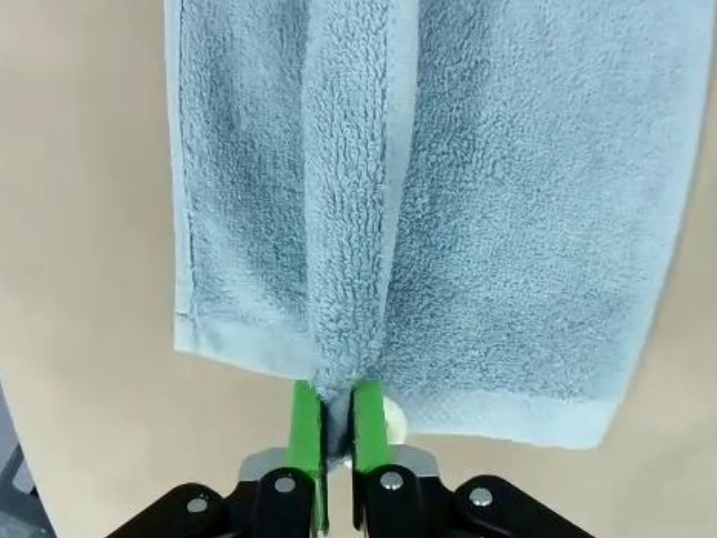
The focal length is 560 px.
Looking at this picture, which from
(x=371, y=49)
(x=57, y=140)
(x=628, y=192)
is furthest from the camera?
(x=57, y=140)

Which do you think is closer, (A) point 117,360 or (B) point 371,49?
(B) point 371,49

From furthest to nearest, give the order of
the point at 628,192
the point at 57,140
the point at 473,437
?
the point at 473,437 → the point at 57,140 → the point at 628,192

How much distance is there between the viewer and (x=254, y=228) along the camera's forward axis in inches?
7.18

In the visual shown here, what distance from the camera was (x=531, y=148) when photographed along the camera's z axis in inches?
6.33

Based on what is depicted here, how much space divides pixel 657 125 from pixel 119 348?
0.731 feet

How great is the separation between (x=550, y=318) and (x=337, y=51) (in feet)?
0.368

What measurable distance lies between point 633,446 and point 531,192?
0.128 m

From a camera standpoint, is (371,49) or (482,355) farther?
(482,355)

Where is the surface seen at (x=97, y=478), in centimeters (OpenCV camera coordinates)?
(-13.9, 11.3, 26.2)

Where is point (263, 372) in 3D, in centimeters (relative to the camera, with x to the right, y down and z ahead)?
(-3.7, 4.1, 21.6)

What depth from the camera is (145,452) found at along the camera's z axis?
0.246m

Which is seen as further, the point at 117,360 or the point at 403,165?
the point at 117,360

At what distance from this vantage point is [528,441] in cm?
20.5

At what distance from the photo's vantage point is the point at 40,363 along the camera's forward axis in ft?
0.766

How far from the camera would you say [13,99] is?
181mm

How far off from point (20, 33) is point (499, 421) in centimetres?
23.4

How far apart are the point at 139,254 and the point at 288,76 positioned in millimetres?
92

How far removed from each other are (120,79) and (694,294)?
22.1 cm

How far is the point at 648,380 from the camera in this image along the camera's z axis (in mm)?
199

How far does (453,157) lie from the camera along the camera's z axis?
163mm

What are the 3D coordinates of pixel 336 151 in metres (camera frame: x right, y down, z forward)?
(-0.006, -0.031, 0.145)

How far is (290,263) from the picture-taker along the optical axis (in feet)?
0.607
